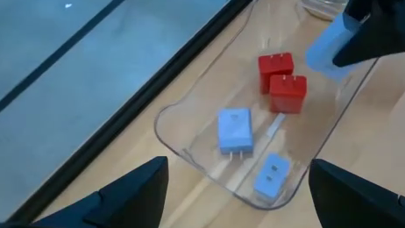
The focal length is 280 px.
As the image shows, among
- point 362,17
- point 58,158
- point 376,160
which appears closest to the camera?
point 362,17

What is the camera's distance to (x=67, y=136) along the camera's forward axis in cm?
146.7

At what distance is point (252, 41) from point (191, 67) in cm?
11.0

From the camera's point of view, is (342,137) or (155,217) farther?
(342,137)

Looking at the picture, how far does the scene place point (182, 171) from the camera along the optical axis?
39.8cm

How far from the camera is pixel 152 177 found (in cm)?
8.6

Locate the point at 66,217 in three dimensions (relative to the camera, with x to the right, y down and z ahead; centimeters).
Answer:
(-3.0, 2.2, 6.2)

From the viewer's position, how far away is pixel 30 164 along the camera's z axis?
143.3 cm

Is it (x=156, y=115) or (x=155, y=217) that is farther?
(x=156, y=115)

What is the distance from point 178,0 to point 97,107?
32.01 inches

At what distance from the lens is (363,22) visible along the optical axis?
26.8 centimetres

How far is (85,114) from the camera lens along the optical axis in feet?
4.935

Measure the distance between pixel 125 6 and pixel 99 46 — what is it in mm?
321

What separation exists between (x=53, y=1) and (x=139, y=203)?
226.4cm

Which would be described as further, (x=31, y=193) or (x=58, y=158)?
(x=58, y=158)

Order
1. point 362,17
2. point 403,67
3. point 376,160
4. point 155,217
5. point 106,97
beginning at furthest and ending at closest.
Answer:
1. point 106,97
2. point 403,67
3. point 376,160
4. point 362,17
5. point 155,217

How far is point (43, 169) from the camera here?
1.407m

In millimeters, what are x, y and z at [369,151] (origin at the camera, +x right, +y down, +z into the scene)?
(220, 49, 364)

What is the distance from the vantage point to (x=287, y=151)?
1.258 ft

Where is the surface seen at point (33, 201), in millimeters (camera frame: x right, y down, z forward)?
(-238, 123, 402)

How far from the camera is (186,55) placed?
0.469 m

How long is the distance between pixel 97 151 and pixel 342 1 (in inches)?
17.45

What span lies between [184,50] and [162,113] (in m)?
0.110
